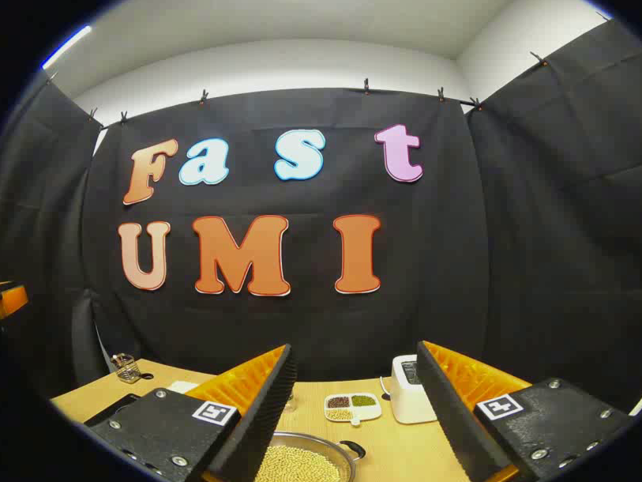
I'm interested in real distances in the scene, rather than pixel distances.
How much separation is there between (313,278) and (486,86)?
217.3 centimetres

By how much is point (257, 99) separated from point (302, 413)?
1.474 meters

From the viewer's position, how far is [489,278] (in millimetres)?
964

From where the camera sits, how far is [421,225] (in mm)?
991

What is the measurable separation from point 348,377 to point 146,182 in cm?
132.4

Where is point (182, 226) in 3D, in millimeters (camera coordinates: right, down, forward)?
(-584, -65, 947)

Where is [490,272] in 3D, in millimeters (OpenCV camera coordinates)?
(780, 171, 979)

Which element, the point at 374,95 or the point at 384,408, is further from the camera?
the point at 374,95

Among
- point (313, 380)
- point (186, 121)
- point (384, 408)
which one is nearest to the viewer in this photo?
point (384, 408)

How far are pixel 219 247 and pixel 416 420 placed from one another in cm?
91.4

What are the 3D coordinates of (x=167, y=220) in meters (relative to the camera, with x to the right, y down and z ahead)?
(-0.671, -0.097, 0.950)

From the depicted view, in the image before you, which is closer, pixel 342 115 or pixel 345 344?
pixel 345 344

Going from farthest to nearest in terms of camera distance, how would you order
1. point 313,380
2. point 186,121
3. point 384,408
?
point 186,121 > point 313,380 > point 384,408

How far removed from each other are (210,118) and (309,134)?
53.1cm

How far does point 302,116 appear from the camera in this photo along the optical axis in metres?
1.067

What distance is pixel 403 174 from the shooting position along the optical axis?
103.0cm

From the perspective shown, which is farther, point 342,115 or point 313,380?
point 342,115

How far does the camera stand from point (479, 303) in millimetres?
937

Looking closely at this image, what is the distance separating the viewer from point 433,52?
5.251 feet

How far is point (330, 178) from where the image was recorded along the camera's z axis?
1010 millimetres

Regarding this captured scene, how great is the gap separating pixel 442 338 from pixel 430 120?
122.1cm

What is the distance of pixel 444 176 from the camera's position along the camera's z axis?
41.15 inches

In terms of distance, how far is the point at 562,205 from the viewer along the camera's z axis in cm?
62.1
